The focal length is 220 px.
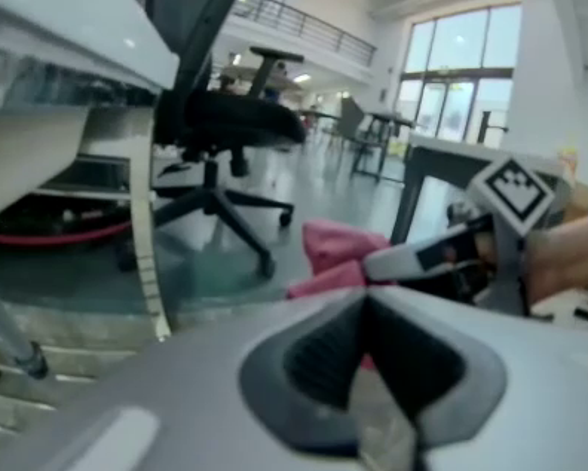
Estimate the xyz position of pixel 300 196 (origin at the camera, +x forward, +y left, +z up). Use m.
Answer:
(1.356, -0.036, 0.230)

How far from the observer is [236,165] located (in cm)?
70.5

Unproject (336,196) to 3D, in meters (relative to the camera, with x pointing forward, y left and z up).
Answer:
(1.464, -0.275, 0.253)

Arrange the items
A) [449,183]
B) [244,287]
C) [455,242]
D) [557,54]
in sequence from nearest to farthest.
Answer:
1. [455,242]
2. [449,183]
3. [244,287]
4. [557,54]

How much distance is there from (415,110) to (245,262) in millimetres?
5734

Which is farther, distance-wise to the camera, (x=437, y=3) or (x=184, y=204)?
(x=437, y=3)

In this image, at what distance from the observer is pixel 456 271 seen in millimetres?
160

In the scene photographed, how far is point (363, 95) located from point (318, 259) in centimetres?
712.5

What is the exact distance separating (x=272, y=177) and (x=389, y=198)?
3.037 feet

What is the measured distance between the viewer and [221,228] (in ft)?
2.82

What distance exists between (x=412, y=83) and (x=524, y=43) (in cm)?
298.3

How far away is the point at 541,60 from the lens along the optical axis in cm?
143.0

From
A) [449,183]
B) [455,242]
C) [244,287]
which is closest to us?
[455,242]

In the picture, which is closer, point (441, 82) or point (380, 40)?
point (441, 82)

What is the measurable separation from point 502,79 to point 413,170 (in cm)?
484.2

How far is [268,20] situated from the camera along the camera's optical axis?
4068mm

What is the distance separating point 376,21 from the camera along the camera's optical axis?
14.374 ft

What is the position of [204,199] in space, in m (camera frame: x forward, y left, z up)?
(0.721, 0.286, 0.103)

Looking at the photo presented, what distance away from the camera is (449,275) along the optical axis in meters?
0.17

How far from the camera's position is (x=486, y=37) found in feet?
7.57

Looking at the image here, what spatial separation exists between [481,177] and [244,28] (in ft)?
20.30

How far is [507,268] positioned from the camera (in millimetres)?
132
